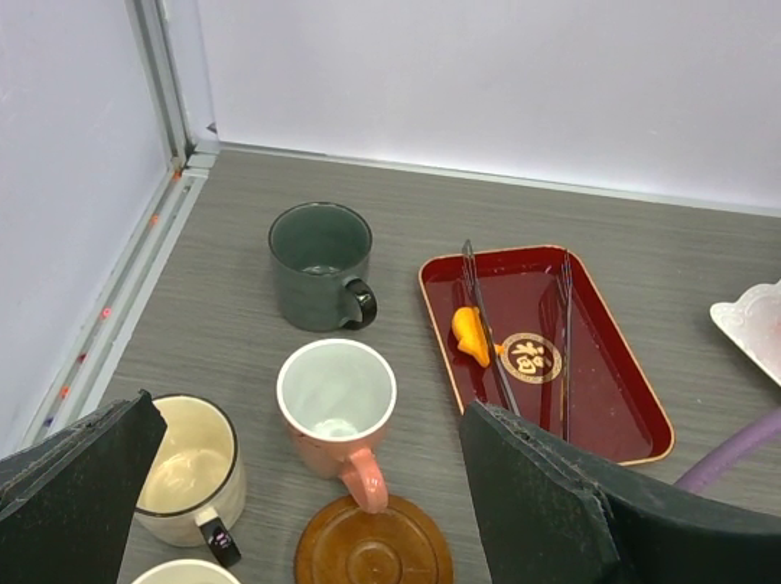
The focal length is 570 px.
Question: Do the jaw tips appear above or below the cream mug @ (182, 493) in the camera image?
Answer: above

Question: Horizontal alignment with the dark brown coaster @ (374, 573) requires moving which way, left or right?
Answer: right

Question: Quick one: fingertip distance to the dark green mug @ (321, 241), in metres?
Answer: 0.404

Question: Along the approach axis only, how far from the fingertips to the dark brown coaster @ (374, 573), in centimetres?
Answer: 5.0

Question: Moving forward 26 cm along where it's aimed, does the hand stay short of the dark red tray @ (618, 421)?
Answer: no

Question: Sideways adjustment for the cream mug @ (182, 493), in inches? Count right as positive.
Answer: -4.0

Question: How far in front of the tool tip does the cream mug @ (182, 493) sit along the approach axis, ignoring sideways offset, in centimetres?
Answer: 11.4

